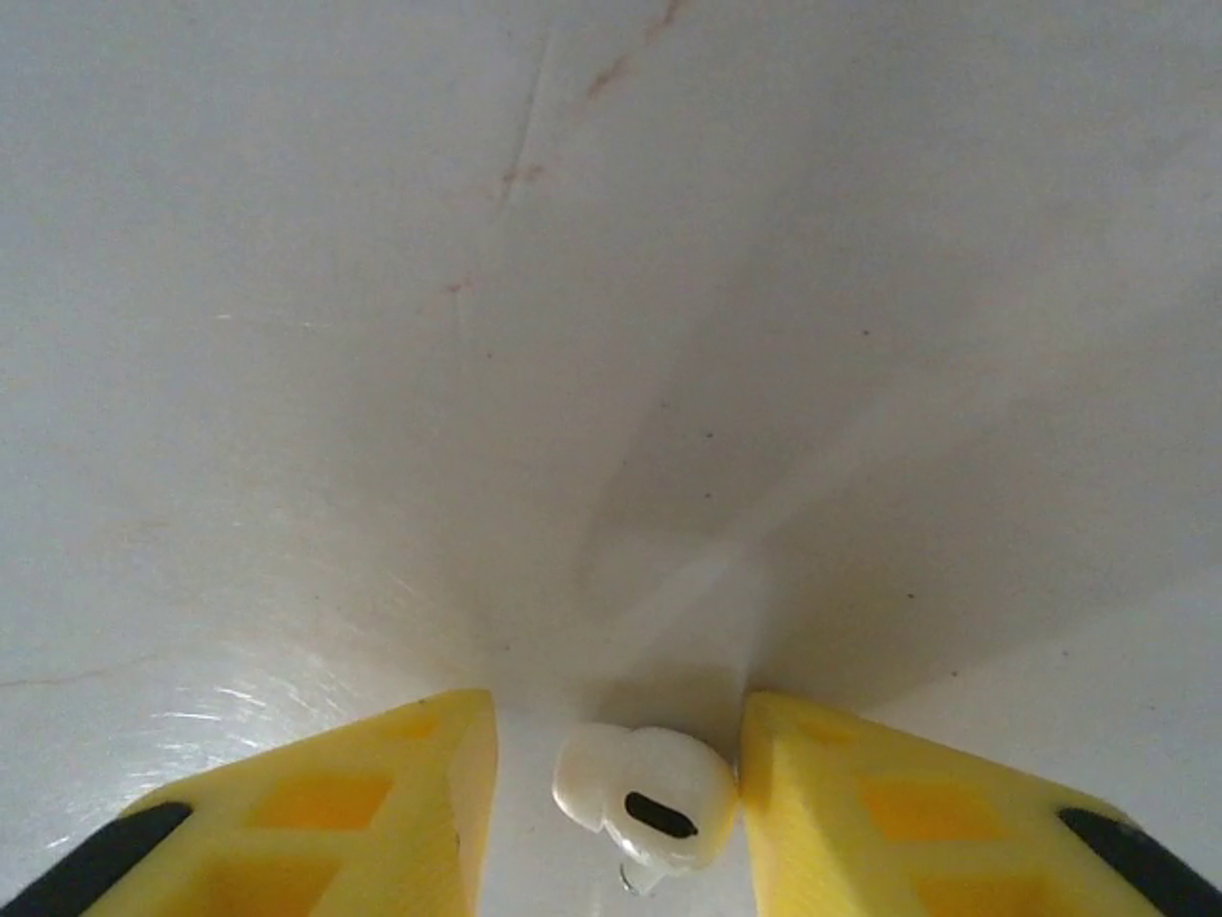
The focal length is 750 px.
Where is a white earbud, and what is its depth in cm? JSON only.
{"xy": [648, 799], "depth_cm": 8.3}
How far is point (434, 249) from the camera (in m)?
0.07
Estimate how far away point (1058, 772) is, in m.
0.09
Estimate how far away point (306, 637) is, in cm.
9.5
